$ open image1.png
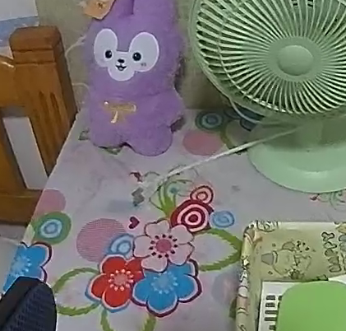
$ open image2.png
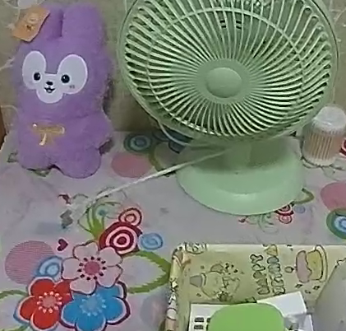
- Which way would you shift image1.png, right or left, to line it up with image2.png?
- left
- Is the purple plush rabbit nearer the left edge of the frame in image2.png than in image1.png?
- yes
